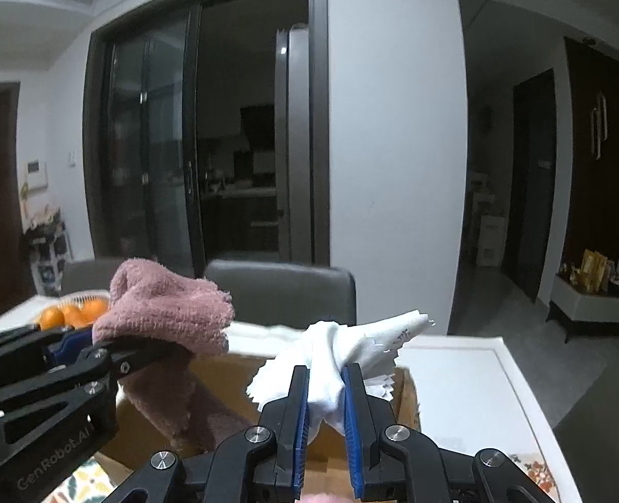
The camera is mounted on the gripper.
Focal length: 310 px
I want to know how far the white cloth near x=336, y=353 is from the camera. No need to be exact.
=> Roughly 12 cm
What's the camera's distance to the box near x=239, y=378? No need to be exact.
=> Roughly 27 cm
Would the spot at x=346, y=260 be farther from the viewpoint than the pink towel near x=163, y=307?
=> Yep
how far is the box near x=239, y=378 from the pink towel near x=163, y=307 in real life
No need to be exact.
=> Roughly 17 cm
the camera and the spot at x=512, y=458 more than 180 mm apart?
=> Yep
